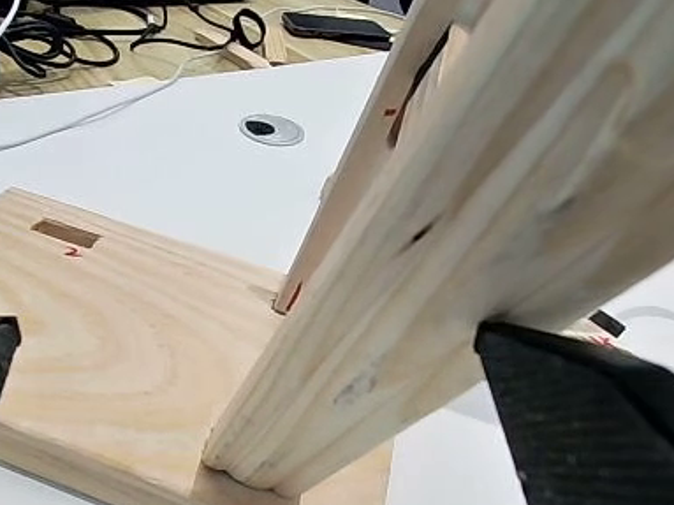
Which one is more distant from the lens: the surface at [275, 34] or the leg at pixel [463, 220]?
The surface at [275, 34] is deeper.
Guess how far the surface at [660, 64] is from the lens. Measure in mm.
The depth is 77 millimetres.
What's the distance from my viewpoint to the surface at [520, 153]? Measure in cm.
I'd estimate 7.4 centimetres.
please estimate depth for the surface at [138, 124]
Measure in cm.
I'd say 42.2 centimetres.
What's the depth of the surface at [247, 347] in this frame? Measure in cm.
The camera is 19.6 centimetres from the surface at [247, 347].
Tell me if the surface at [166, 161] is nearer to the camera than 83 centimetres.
yes
